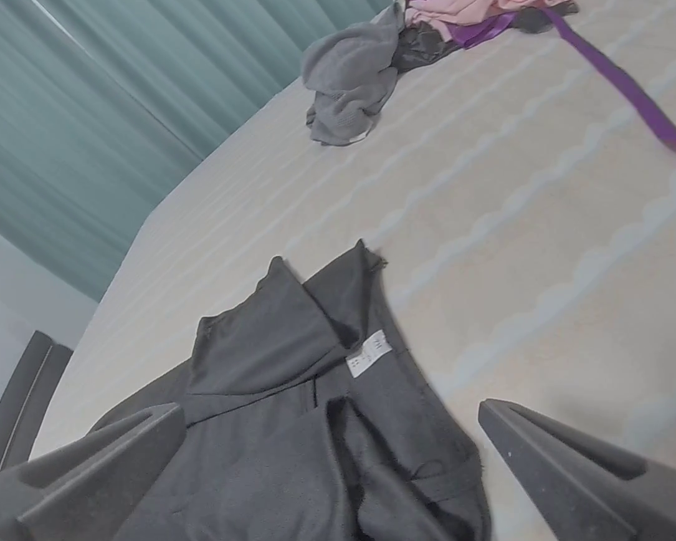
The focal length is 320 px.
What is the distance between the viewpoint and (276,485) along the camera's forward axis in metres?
0.175

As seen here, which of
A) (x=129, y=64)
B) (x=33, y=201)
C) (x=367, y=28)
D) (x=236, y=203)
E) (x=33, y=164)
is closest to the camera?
(x=367, y=28)

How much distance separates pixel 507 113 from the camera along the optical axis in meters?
0.264

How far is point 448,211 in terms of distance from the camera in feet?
0.810

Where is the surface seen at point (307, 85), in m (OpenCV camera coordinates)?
(-0.047, -0.292, 0.464)

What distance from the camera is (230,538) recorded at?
17.1cm

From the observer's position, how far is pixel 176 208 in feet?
3.385

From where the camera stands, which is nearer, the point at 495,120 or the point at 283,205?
the point at 495,120

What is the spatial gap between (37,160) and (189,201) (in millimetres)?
1547

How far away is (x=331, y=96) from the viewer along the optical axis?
405 millimetres

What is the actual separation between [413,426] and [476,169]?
0.670ft

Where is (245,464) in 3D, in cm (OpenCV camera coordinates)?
(-6.2, 13.2, 19.7)

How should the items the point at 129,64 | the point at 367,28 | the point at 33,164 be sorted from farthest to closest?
the point at 33,164, the point at 129,64, the point at 367,28

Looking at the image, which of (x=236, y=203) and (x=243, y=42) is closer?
(x=236, y=203)

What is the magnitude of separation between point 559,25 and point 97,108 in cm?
198.1

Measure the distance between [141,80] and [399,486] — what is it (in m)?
1.870

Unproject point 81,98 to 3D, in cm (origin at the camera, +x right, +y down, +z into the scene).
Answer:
(-137.5, -90.7, 128.7)

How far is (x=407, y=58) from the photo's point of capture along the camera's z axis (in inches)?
18.07

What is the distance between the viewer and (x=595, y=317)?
0.455 ft

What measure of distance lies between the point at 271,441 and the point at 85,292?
9.367 ft

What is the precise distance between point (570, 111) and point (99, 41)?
1908 millimetres

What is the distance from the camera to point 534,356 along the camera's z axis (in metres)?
0.150

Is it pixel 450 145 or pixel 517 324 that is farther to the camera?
pixel 450 145
